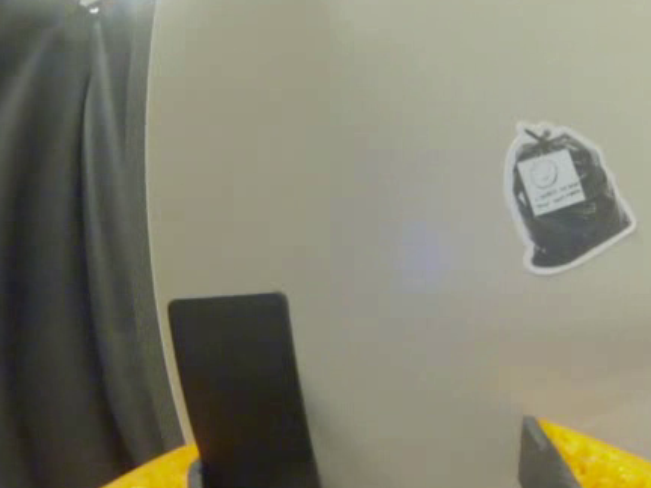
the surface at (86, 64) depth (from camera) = 35.1 inches
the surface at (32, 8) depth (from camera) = 27.9 inches
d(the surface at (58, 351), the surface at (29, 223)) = 9.4 inches
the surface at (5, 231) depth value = 26.1 inches
